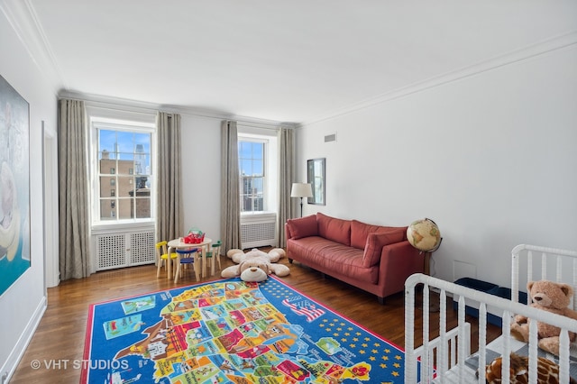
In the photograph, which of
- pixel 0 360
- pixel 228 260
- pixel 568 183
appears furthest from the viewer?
pixel 228 260

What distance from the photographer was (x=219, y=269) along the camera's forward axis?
4.45 metres

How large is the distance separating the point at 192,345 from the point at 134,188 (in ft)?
10.8

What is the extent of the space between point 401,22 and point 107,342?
3.60 metres

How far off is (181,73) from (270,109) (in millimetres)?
1825

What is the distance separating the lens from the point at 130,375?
2.03 meters

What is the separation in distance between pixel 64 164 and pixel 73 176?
7.4 inches

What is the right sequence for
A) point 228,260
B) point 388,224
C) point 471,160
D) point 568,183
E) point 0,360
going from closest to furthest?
point 0,360, point 568,183, point 471,160, point 388,224, point 228,260

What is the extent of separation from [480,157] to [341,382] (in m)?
2.66

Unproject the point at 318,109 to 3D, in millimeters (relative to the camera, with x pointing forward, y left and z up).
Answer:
(4887, -517, 1412)

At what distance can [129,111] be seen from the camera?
4.48 metres

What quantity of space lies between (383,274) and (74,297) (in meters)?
3.61

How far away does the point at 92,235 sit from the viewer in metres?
4.29

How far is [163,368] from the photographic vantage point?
211 centimetres

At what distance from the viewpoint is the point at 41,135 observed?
304 cm

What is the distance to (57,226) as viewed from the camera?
386 cm

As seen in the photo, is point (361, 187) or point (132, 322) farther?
point (361, 187)

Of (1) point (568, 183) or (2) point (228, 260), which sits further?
(2) point (228, 260)

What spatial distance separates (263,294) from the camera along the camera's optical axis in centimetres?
349

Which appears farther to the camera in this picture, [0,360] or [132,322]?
[132,322]

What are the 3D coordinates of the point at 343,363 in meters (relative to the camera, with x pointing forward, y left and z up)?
(2.17, -0.42, -1.30)

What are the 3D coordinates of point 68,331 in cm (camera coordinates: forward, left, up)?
(263, 203, -129)

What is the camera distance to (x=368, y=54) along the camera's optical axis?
285 centimetres
